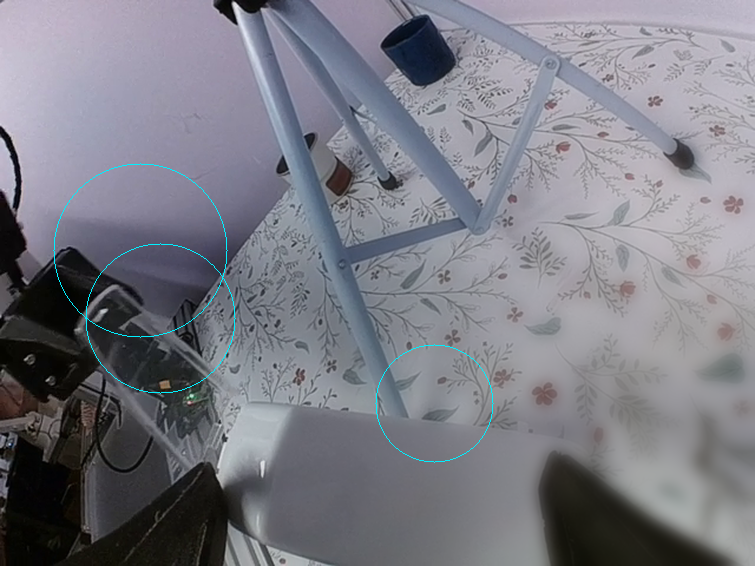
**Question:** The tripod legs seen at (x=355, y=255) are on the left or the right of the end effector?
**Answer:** left

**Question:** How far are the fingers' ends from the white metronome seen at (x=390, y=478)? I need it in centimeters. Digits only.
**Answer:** 0.9

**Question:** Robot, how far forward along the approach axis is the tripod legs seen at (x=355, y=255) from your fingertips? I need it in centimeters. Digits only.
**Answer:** 16.5

